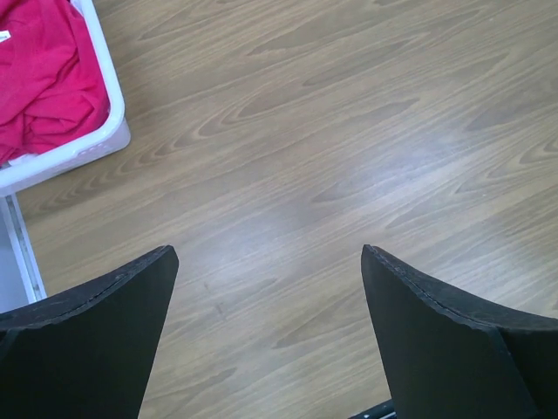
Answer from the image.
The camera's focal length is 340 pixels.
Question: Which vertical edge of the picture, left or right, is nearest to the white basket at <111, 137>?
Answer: left

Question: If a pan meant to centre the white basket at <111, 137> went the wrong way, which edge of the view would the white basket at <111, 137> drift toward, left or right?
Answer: left

